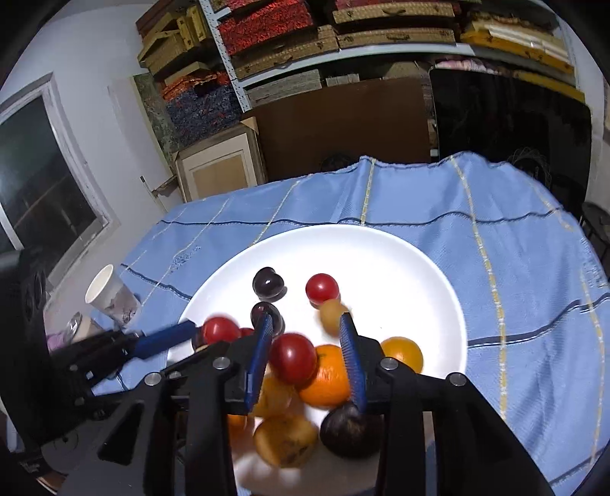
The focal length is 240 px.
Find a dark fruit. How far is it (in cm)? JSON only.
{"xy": [267, 285], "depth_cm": 22.6}
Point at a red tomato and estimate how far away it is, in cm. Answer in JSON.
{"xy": [293, 359], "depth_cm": 12.0}
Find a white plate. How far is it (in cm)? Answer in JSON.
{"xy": [395, 290], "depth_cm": 20.2}
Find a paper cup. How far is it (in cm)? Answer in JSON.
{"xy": [106, 293], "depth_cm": 24.0}
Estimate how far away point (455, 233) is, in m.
0.231
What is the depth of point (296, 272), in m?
0.254
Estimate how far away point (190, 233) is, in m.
0.442
